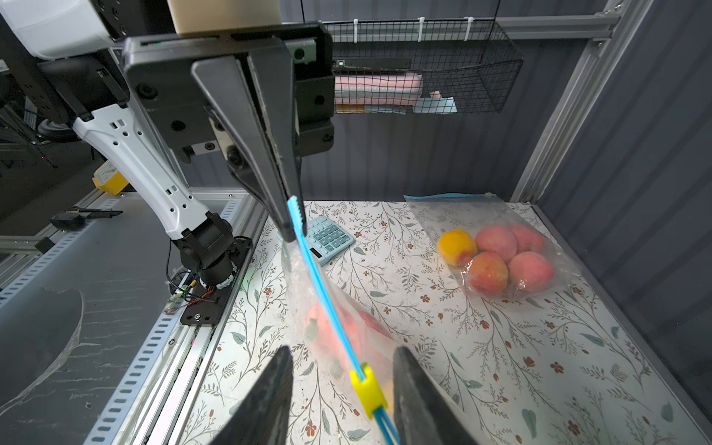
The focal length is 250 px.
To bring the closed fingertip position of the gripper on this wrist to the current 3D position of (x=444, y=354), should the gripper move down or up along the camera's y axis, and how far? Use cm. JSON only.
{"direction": "down", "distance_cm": 15.8}

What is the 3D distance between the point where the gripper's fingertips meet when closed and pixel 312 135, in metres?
0.119

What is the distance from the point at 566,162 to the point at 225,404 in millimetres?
840

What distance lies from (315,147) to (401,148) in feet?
1.783

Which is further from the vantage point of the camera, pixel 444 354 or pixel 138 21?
pixel 444 354

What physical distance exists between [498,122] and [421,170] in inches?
8.14

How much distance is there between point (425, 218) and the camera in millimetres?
644

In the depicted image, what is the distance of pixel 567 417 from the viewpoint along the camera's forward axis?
34.6 centimetres

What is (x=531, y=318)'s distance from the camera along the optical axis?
449mm

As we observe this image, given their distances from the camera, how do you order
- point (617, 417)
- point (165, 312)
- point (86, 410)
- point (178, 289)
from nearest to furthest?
point (617, 417) → point (86, 410) → point (165, 312) → point (178, 289)

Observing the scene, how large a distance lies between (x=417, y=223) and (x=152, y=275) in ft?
2.031

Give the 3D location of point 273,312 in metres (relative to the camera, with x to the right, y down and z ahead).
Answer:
(-0.137, 0.167, 0.475)

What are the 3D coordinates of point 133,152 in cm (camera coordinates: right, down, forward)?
(-30.3, -8.7, 35.7)

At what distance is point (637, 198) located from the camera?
443mm

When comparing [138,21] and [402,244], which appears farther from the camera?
[402,244]

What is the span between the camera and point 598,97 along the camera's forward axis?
0.518 m

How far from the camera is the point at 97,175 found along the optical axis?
2.431 ft

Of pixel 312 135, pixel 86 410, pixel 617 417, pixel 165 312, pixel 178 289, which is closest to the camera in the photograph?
pixel 312 135

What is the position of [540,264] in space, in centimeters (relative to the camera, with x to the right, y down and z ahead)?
(34.3, 7.5, 43.7)

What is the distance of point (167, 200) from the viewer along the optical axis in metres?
0.389

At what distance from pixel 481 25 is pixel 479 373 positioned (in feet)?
1.890

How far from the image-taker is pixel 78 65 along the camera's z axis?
1.003ft

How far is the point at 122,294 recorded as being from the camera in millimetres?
512

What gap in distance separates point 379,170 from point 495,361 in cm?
48.1

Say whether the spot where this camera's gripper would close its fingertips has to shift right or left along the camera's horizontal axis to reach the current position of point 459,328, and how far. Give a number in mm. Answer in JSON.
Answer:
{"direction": "right", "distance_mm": 202}

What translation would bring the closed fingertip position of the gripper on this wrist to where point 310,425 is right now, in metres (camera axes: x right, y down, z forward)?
(-0.049, 0.221, 0.256)

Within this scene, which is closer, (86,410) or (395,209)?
(86,410)
